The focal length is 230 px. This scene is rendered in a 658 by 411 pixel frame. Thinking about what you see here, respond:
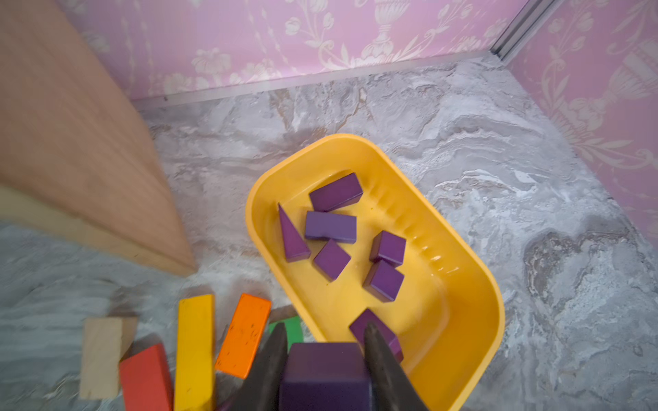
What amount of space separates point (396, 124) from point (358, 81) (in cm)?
9.7

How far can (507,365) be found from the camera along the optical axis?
25.5 centimetres

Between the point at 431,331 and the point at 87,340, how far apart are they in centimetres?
32.4

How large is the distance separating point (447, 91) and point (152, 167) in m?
0.463

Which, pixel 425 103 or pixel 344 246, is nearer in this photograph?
pixel 344 246

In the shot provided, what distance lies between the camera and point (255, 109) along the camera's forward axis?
33.8 centimetres

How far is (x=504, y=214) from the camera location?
0.331 meters

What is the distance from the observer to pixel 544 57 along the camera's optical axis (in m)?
0.466

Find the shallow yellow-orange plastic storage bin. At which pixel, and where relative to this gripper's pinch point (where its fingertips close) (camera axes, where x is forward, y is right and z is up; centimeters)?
[497,319], offset (11.2, 15.4, -4.9)

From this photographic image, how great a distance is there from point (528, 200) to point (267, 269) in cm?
38.7

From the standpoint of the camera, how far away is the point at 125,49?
0.919 ft

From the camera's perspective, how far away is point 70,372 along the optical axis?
0.201 metres

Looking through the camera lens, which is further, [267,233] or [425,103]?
[425,103]

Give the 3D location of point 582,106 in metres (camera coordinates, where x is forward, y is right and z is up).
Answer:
(0.433, 0.482, 0.168)

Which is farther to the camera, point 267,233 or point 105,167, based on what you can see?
point 267,233

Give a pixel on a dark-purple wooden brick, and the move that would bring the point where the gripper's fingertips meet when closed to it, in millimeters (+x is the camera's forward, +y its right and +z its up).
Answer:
[326, 377], offset (-23, 0, -1)

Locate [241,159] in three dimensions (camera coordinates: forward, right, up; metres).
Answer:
(0.304, -0.113, 0.052)

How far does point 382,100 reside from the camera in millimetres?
384

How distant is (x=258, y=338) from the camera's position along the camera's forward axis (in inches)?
8.10
